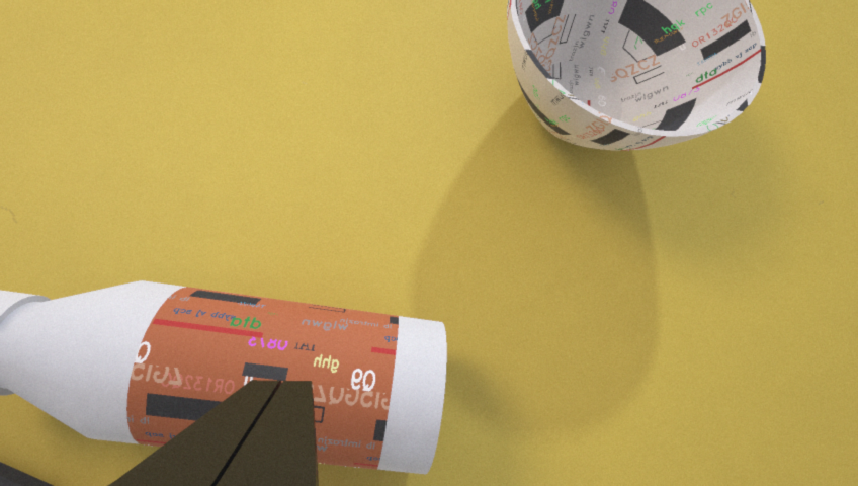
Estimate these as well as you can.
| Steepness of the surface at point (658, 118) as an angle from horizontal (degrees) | 58 |
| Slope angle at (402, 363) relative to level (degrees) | 18 |
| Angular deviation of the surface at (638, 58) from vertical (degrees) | 34 |
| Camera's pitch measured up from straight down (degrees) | 19 |
